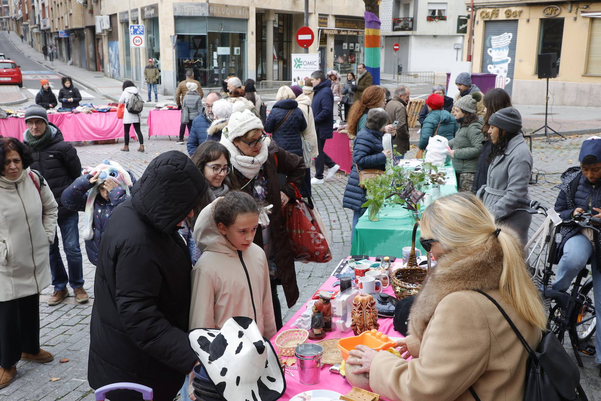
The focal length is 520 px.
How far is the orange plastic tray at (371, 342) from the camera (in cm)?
278.1
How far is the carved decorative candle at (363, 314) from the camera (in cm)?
303.1
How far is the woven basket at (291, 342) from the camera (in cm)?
291.4
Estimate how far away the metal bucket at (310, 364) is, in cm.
253.9
